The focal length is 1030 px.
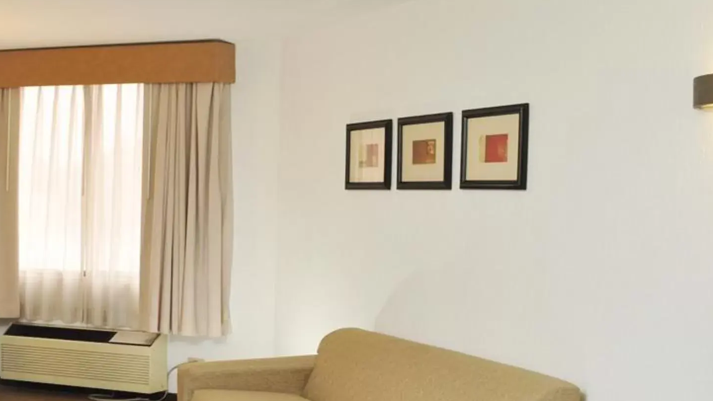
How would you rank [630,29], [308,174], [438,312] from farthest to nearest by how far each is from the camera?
[308,174] → [438,312] → [630,29]

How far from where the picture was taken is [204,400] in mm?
4575

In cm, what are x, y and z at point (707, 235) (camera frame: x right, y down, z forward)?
(109, 12, 340)

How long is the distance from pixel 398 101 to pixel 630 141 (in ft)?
4.71

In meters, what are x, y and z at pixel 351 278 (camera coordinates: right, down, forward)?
(-0.03, 0.39, 5.21)

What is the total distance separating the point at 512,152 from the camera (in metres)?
4.20

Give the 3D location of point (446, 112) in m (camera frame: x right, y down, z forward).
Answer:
(0.38, -0.38, 4.59)

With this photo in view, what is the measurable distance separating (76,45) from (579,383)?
371 cm

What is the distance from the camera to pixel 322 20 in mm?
5372

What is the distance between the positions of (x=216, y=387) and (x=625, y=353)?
1.94 m

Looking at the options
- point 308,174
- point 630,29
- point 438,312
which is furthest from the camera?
point 308,174

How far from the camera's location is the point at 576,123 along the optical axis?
155 inches

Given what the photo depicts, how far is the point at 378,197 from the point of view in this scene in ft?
16.5

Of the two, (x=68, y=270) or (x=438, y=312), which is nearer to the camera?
(x=438, y=312)

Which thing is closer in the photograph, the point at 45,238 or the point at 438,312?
the point at 438,312

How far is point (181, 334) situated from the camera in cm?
607

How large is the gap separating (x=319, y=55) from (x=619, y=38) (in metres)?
2.13

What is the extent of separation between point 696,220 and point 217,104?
10.6ft

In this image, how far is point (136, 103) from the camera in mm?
6190

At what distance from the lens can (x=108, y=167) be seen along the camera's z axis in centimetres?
625

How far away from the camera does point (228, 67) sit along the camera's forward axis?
5.97m

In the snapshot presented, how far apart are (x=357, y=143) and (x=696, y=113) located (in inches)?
80.2

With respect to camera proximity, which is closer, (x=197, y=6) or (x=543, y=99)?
(x=543, y=99)
